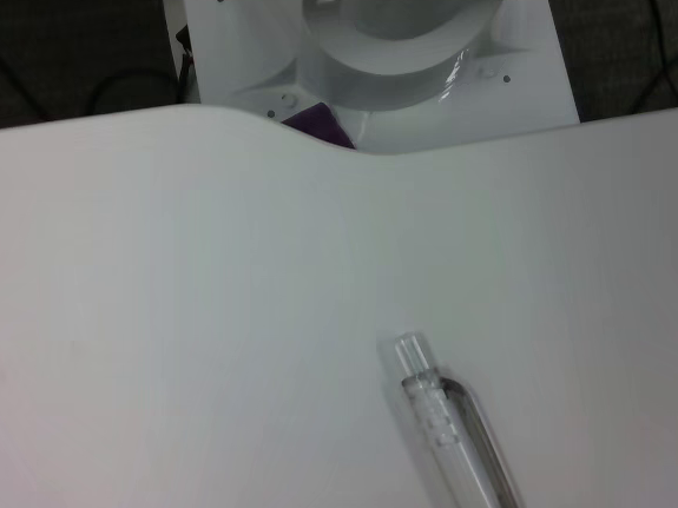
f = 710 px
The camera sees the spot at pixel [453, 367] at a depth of 20.2 cm.
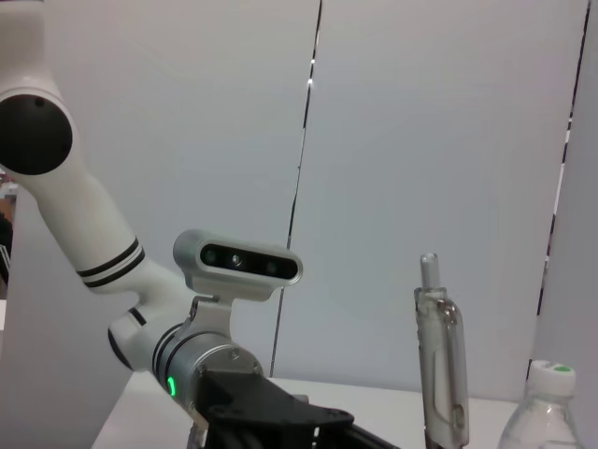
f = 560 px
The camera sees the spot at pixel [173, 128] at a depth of 81.6 cm.
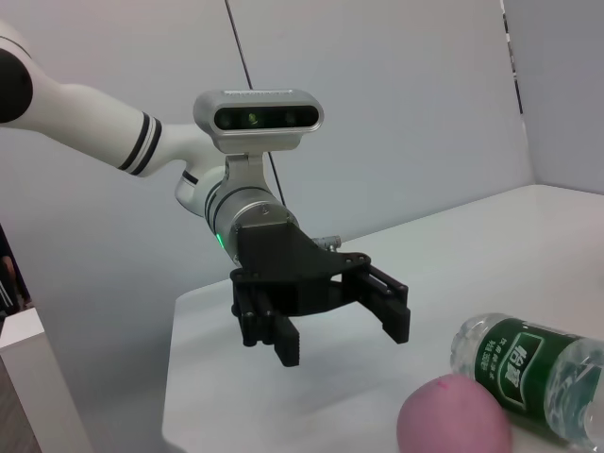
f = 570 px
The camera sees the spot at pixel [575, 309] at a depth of 49.7 cm.
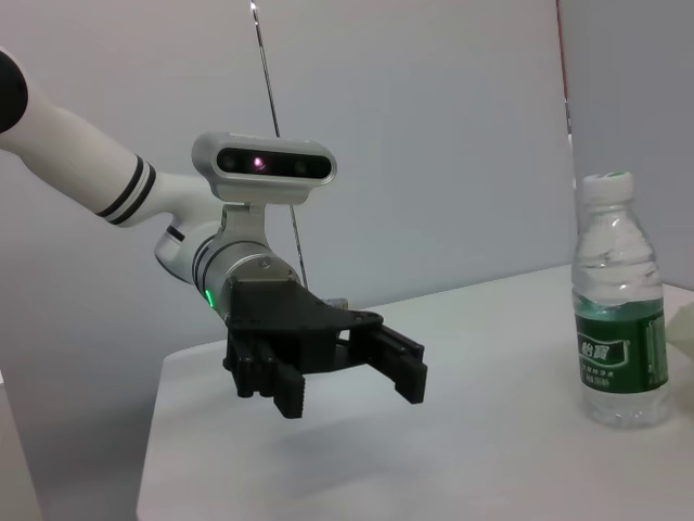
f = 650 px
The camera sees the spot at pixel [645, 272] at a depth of 44.8 cm.
